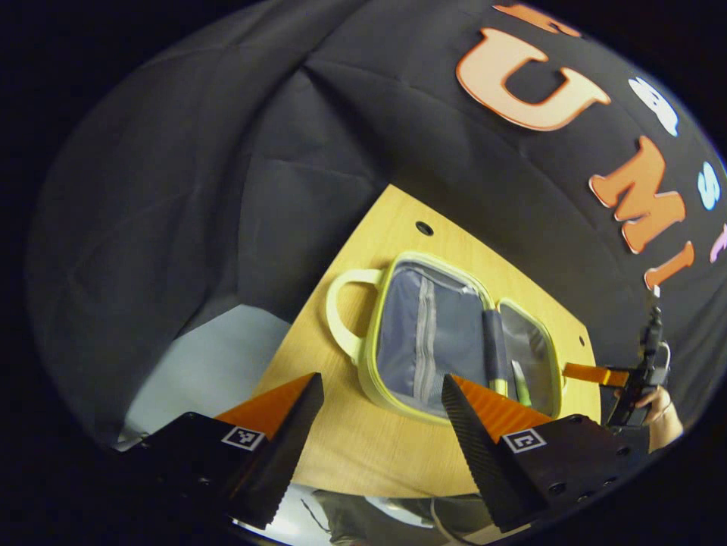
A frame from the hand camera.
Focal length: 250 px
At which pixel can you see a suitcase, and how far away, in cm?
<457, 334>, 36.0 cm
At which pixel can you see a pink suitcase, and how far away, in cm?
I can't answer that: there isn't a pink suitcase in the photo.
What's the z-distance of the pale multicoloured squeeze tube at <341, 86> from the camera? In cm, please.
I'd need a view that shows the pale multicoloured squeeze tube, and this one doesn't.
